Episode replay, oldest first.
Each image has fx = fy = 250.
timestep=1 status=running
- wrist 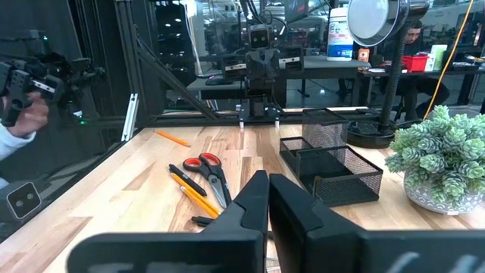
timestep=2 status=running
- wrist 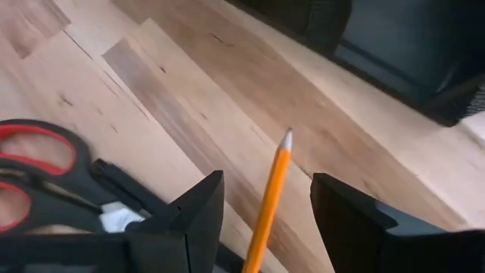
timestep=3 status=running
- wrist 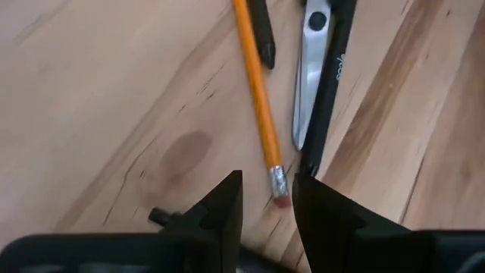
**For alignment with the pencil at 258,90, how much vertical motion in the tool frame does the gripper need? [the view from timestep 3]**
up 0.033 metres

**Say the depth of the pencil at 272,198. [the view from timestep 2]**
0.129 metres

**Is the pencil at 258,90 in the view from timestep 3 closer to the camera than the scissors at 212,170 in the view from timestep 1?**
yes

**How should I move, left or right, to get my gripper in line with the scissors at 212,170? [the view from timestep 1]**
left

